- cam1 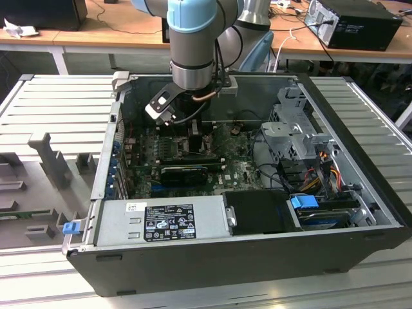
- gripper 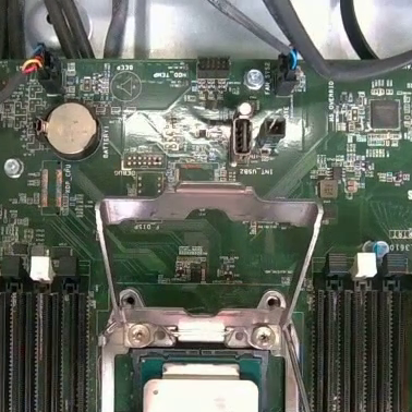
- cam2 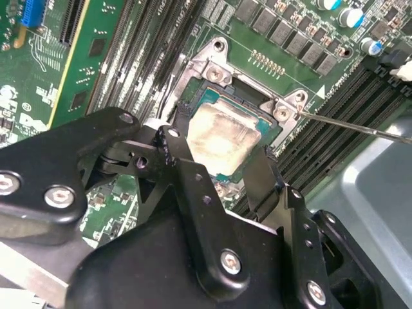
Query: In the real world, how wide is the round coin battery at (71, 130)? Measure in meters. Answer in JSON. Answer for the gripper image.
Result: {"answer_m": 0.02}
